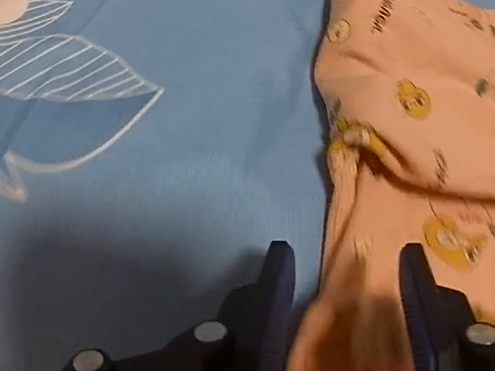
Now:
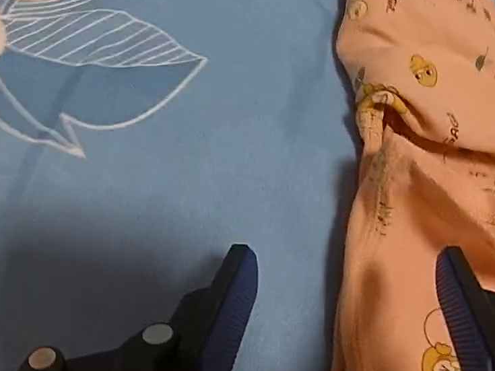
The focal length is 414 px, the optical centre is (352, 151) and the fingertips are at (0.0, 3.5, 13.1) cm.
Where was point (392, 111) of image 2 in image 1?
[368, 151]
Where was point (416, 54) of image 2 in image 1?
[406, 81]
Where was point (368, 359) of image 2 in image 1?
out of view
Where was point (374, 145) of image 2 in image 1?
[345, 190]
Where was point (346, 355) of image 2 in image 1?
out of view
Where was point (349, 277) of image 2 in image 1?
[302, 345]
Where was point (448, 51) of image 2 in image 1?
[445, 76]
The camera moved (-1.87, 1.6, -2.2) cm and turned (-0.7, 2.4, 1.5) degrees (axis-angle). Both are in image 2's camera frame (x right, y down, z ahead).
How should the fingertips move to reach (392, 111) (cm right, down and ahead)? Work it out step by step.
In image 1: (368, 151)
Lens distortion: small
With the camera's turn undone = (368, 151) rotated by (0.7, -2.4, -1.5) degrees = (351, 146)
Parallax in x = 351 - 392 = -41 px
Pixels from centre = 351 - 352 = -1 px
Depth = (focal length * move right - pixels from centre * move ahead) / parallax = (414 * (-1.87) - (-1) * (-2.2)) / (-41) = (-774.18 - 2.2) / (-41) = -776.38 / (-41) = 18.9 cm
Right of the camera = (x - centre x) * depth / focal length = (392 - 352) * 18.9 / 414 = 1.8 cm
Down from the camera = (y - centre y) * depth / focal length = (111 - 151) * 18.9 / 414 = -1.8 cm
Offset = (right, down, depth) - fingertips = (1.8, -1.8, 18.9) - (0.0, 3.5, 13.1) = (1.8, -5.3, 5.8) cm
Between the fingers? no
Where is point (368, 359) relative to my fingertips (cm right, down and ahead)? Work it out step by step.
In image 1: out of view, so can't triangulate
Depth ~ 13.3 cm
Right of the camera ~ 0.5 cm
Down from the camera ~ 7.3 cm
Offset = (right, down, depth) - fingertips = (0.5, 7.3, 13.3) - (0.0, 3.5, 13.1) = (0.5, 3.8, 0.2) cm
Between the fingers? no
